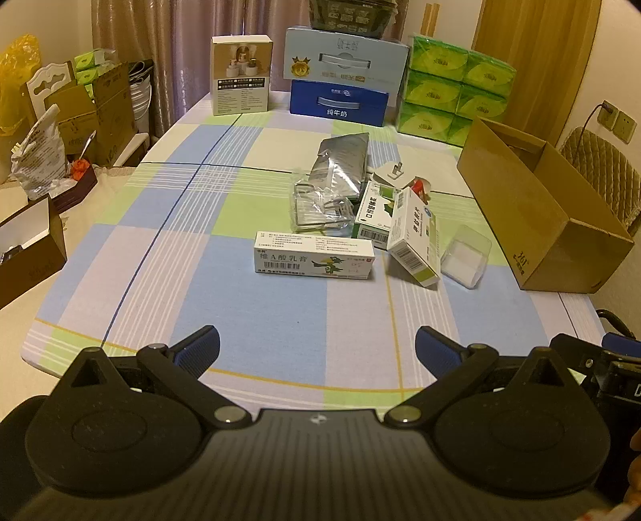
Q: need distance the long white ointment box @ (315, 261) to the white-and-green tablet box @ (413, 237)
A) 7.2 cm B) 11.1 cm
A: B
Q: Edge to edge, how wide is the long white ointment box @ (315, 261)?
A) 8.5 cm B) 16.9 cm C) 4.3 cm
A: C
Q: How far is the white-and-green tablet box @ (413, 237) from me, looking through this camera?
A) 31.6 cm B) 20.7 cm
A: A
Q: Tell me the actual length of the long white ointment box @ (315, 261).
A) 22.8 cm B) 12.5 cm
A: B
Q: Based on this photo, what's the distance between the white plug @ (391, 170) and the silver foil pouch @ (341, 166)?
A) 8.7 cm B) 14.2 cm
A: A
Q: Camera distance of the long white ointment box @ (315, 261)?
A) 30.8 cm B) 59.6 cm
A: A
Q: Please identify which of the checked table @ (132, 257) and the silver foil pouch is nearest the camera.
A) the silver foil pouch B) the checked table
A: B
